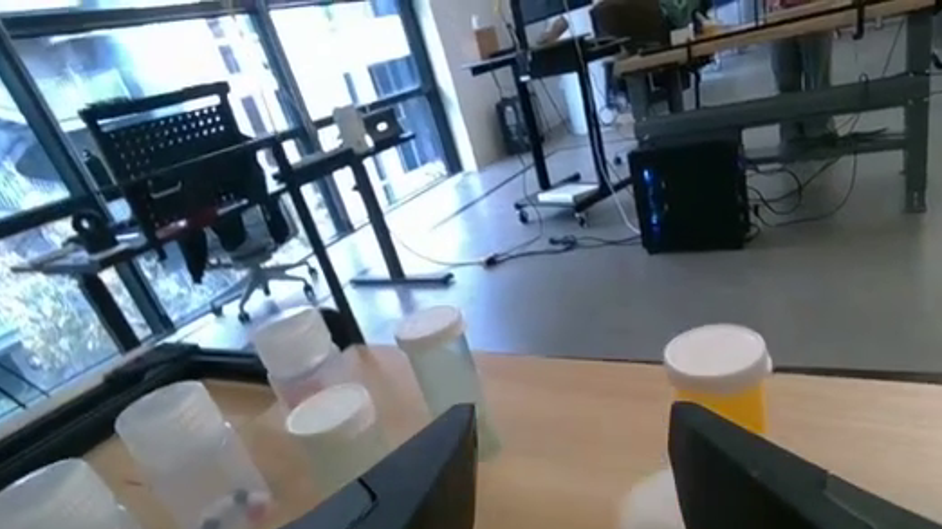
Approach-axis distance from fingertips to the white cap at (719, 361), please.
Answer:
44 millimeters
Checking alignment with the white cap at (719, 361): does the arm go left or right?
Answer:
right
